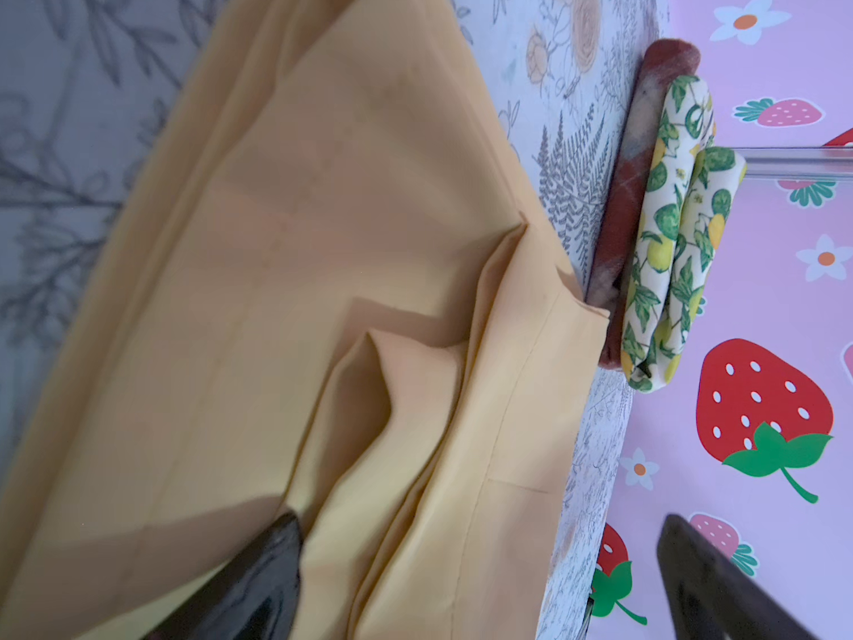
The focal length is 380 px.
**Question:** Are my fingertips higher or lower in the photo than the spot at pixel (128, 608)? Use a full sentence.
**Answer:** The fingertips are higher in the photo.

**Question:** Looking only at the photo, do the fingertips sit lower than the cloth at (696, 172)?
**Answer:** Yes.

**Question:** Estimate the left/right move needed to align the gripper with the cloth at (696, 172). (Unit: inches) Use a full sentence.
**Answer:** The lateral move that lines the hand up with the cloth at (696, 172) is 6 inches to the right.

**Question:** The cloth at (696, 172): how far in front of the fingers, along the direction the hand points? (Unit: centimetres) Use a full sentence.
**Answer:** Measured along the approach axis, the fingertips are short of the cloth at (696, 172) by 21 centimetres.

